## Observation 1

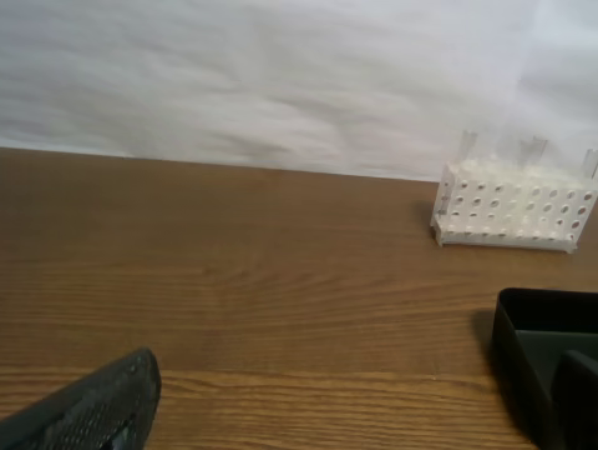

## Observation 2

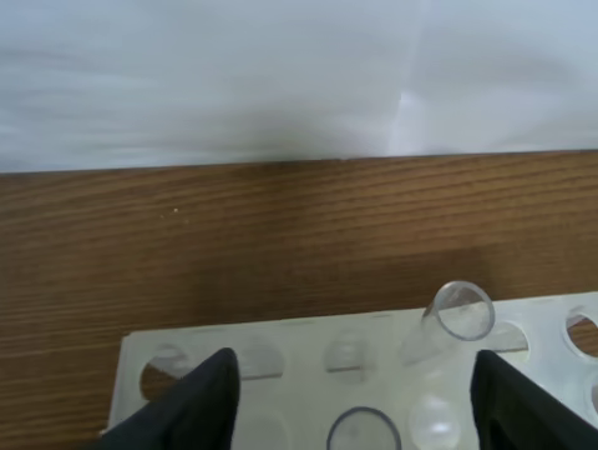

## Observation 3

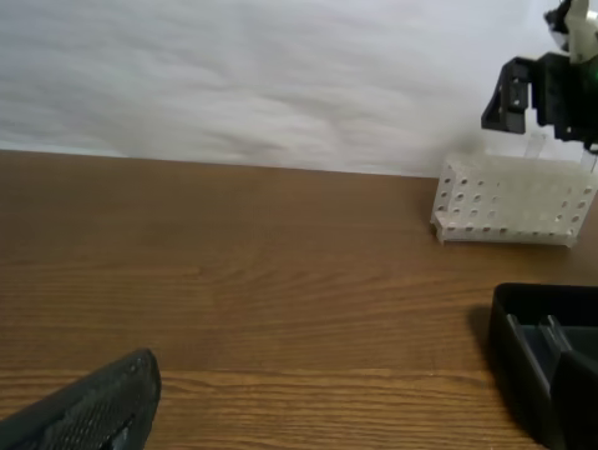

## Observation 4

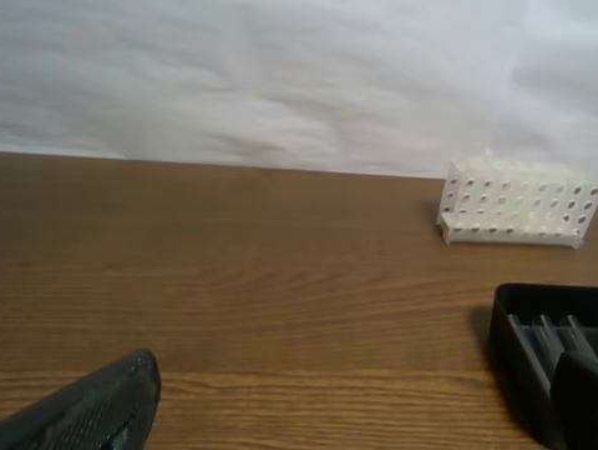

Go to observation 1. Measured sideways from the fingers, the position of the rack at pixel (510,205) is 17.4 centimetres right.
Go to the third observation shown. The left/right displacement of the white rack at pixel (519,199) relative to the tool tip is 18.4 centimetres right.
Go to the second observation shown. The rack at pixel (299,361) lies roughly 4.9 centimetres from the fingertips.
